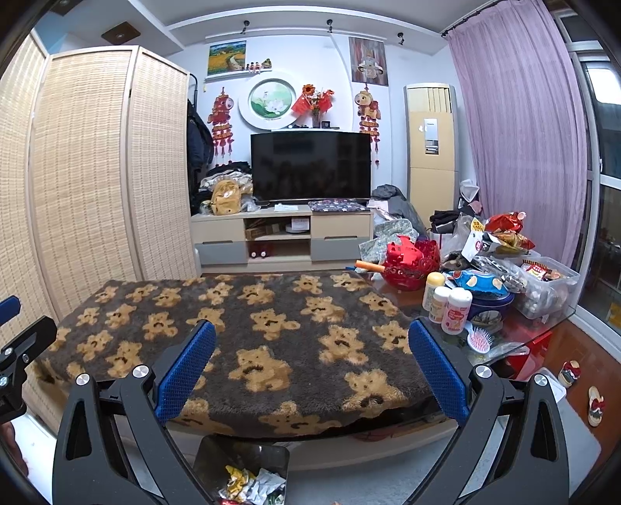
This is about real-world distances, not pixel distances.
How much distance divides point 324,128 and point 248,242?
1.278 metres

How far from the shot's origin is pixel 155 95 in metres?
0.798

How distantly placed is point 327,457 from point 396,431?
0.654 ft

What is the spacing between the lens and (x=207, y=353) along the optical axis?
100 mm

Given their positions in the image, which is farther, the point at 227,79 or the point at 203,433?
the point at 227,79

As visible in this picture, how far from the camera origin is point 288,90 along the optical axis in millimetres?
1896

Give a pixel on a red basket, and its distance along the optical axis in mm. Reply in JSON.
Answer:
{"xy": [413, 260], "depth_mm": 684}

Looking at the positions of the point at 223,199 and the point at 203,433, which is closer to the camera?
the point at 203,433

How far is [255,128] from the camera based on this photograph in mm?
1998

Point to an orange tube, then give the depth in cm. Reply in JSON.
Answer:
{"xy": [369, 266], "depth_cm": 71.8}

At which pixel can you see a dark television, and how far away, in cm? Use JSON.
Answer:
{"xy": [311, 167], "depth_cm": 200.9}

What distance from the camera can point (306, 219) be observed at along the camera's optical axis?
1.817 metres

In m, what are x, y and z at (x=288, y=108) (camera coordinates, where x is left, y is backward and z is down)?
(0.195, -1.959, -1.394)

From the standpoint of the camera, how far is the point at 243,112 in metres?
1.926

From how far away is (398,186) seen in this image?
2194mm

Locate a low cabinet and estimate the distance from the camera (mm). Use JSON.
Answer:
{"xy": [283, 237], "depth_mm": 1844}

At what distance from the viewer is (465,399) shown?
5.9 cm

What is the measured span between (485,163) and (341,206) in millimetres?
1387

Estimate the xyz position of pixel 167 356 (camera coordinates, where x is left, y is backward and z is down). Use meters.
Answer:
(0.058, -0.079, 0.041)

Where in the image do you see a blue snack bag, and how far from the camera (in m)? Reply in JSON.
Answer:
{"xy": [479, 282], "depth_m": 0.464}

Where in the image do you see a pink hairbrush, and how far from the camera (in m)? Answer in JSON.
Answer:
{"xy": [479, 340], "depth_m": 0.416}

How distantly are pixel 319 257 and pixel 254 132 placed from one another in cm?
133.1

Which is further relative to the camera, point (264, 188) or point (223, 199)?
point (264, 188)
